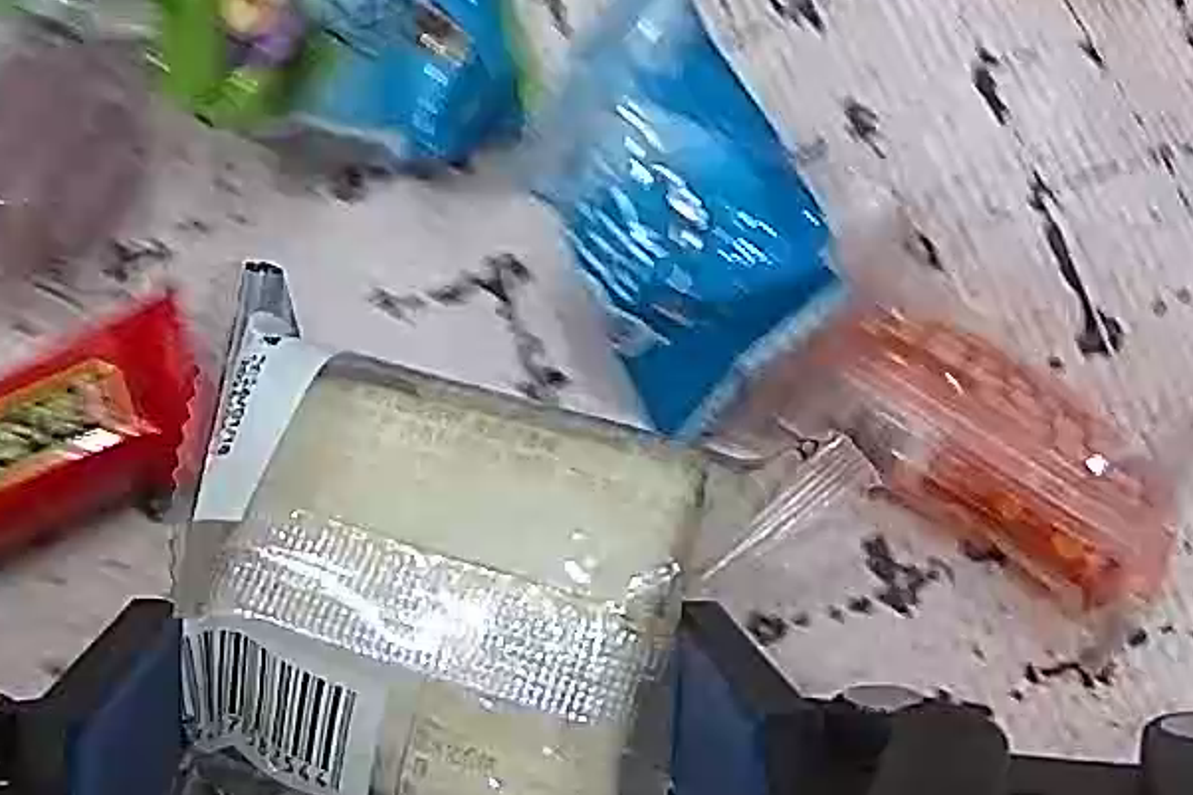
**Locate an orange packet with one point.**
(1001,458)

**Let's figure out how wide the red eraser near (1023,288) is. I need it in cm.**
I don't see a red eraser.

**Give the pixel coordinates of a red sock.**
This photo doesn't show any red sock.

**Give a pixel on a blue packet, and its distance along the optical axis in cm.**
(684,201), 19.4 centimetres

